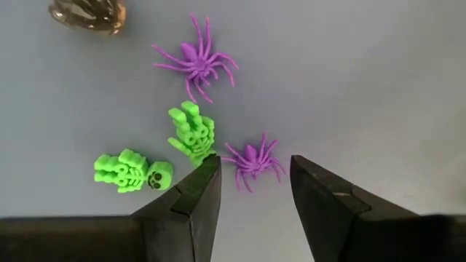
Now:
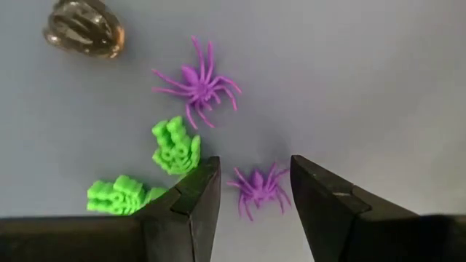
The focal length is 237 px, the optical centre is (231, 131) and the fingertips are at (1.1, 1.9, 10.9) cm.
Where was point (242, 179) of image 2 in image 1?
[236, 154]
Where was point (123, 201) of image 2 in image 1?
[128, 173]
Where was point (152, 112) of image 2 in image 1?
[154, 87]
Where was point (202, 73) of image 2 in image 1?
[200, 49]
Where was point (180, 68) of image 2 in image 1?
[180, 44]
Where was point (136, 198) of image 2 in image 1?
[140, 170]
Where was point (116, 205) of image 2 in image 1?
[122, 176]
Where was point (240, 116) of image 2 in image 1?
[237, 93]
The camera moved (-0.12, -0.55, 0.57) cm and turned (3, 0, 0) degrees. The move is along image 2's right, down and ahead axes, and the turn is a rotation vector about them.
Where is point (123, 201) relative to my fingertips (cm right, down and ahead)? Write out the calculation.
In image 1: (128, 173)
Lens distortion: small
Corrected for the turn = (128, 173) rotated by (-3, 0, 0) degrees = (127, 186)
Shift in y = 186 - 201 = -15 px
Pixels from centre = 186 - 131 = 55 px
Depth = (focal length * move down - pixels from centre * move ahead) / shift = (237 * (-0.55) - 55 * 0.57) / (-15) = (-130.35 - 31.35) / (-15) = -161.7 / (-15) = 10.8 cm
Right of the camera = (x - centre x) * depth / focal length = (123 - 231) * 10.8 / 237 = -4.9 cm
Down from the camera = (y - centre y) * depth / focal length = (201 - 131) * 10.8 / 237 = 3.2 cm
From the fingertips = (right, down, depth) - fingertips = (-4.9, 3.2, 10.8) - (1.1, 1.9, 10.9) = (-6.0, 1.3, -0.1) cm
Would closing now pinch that exact spot? no
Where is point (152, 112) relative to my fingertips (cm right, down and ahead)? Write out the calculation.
In image 1: (154, 87)
Lens distortion: small
Corrected for the turn = (154, 87) rotated by (-3, 0, 0) degrees = (155, 100)
Shift in y = 100 - 112 = -12 px
Pixels from centre = 100 - 131 = -31 px
Depth = (focal length * move down - pixels from centre * move ahead) / shift = (237 * (-0.55) - (-31) * 0.57) / (-12) = (-130.35 - (-17.67)) / (-12) = -112.68 / (-12) = 9.4 cm
Right of the camera = (x - centre x) * depth / focal length = (152 - 231) * 9.4 / 237 = -3.1 cm
Down from the camera = (y - centre y) * depth / focal length = (112 - 131) * 9.4 / 237 = -0.8 cm
From the fingertips = (right, down, depth) - fingertips = (-3.1, -0.8, 9.4) - (1.1, 1.9, 10.9) = (-4.2, -2.7, -1.5) cm
Would closing now pinch that exact spot? no
